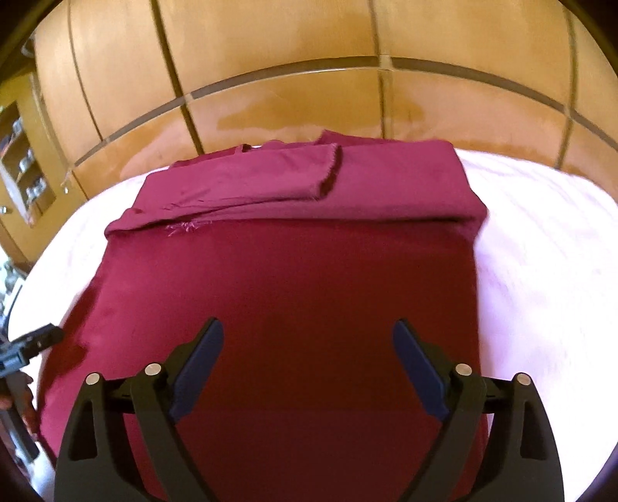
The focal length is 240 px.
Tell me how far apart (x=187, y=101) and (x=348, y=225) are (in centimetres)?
46.3

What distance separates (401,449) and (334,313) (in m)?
0.097

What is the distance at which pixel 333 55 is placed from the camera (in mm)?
287

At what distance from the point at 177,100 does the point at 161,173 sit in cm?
19.4

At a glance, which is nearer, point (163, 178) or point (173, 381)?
point (173, 381)

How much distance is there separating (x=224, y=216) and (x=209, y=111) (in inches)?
12.92

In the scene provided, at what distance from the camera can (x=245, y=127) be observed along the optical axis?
423 mm

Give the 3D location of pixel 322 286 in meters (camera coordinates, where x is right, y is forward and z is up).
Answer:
(0.009, 0.168, -0.021)

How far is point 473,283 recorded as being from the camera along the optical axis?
5.84 inches

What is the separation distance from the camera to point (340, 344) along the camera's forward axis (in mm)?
138

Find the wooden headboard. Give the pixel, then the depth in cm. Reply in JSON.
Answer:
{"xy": [309, 88], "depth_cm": 34.4}

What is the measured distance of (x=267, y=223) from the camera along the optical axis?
0.733 feet

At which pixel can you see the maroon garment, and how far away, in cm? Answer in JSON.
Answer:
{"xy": [294, 277], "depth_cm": 17.6}

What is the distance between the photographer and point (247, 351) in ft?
0.467

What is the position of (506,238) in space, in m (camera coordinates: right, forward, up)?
(0.194, 0.173, 0.017)

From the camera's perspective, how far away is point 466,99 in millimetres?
273

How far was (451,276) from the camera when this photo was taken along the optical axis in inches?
6.10

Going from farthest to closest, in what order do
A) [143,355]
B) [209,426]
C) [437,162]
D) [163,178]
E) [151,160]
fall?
[151,160], [163,178], [437,162], [143,355], [209,426]

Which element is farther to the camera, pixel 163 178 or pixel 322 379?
pixel 163 178
